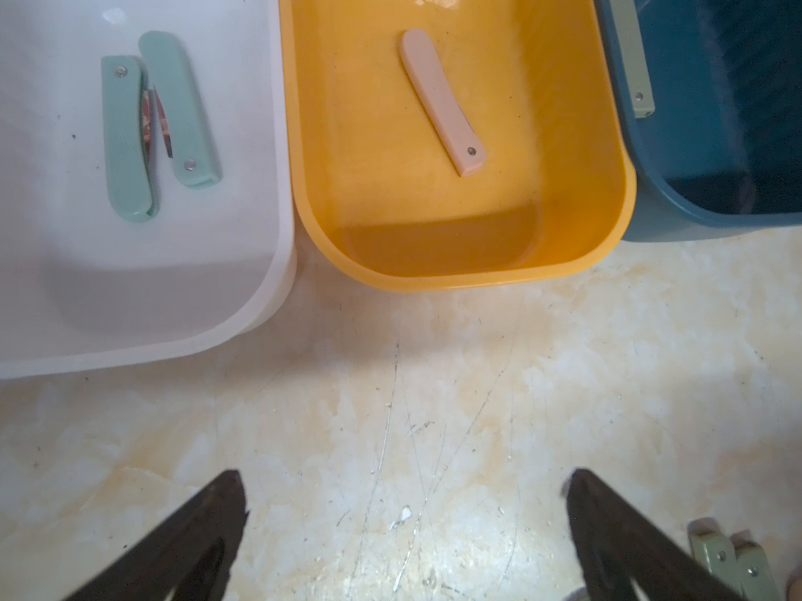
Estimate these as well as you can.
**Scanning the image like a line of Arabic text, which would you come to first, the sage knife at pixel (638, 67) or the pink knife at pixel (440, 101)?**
The sage knife.

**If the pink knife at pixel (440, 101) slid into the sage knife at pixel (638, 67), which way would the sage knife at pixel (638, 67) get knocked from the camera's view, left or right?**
Right.

